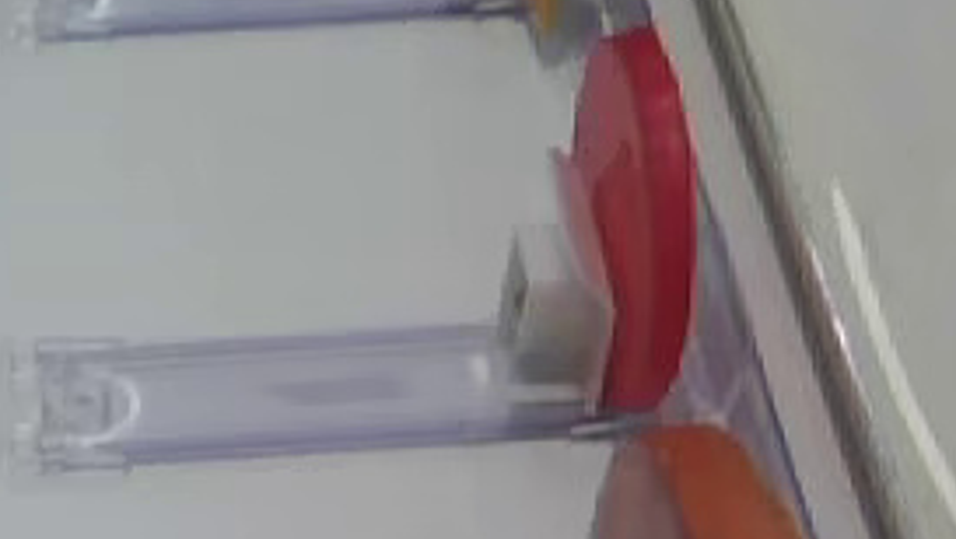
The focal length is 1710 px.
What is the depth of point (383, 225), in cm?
44.4
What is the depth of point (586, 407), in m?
0.40
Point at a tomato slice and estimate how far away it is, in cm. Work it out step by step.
Pixel: (628, 152)
Endpoints: (619, 35), (661, 400)
Size in pixels = √((661 − 619)² + (400 − 35)²) = 367 px
Real size ≈ 7.8 cm
Distance from the camera = focal length × real size ÷ size in pixels = 1710 × 7.8 ÷ 367 = 36.3 cm
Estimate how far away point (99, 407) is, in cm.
41.0
